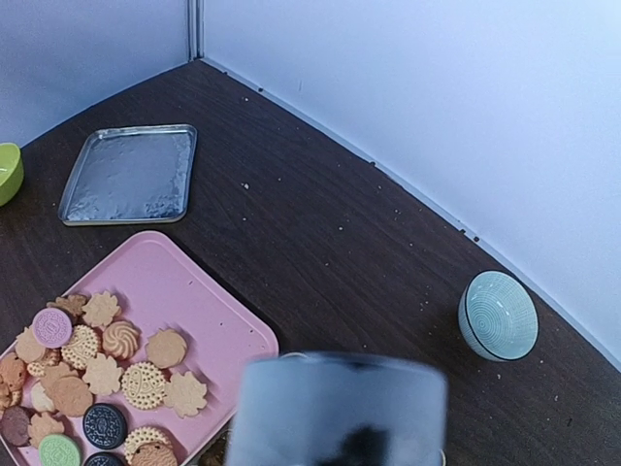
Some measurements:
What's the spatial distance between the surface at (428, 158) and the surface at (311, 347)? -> 0.318 metres
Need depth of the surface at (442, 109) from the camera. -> 0.406 metres
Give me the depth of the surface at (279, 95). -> 0.590 metres
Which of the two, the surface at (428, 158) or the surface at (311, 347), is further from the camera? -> The surface at (428, 158)
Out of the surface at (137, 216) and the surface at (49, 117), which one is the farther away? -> The surface at (49, 117)
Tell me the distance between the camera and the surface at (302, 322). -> 0.342 metres
